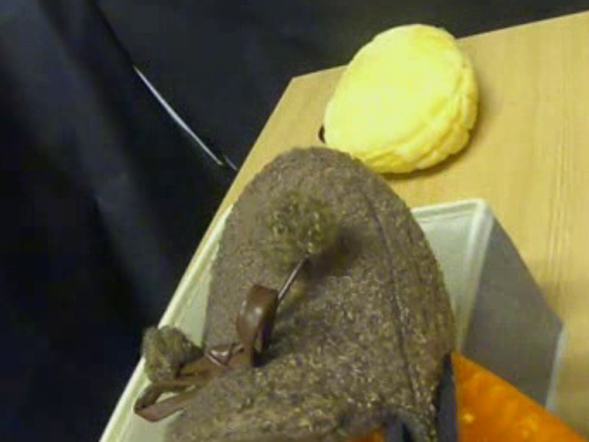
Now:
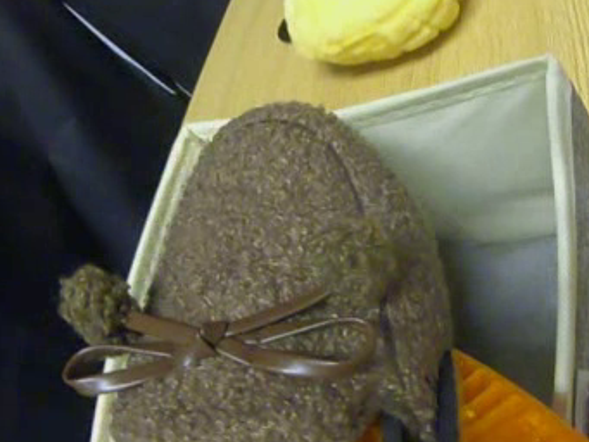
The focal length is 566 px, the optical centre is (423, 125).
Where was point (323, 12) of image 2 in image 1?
[353, 128]
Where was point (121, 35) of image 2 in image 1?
[182, 104]
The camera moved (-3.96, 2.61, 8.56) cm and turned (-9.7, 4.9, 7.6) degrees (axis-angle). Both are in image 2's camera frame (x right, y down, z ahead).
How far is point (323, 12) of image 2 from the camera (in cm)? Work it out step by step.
Match in image 1: (353, 128)
Lens distortion: too large to triangulate
Estimated depth ≈ 43.0 cm
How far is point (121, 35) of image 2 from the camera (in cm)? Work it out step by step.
Match in image 1: (182, 104)
Lens distortion: too large to triangulate
Estimated depth ≈ 82.5 cm
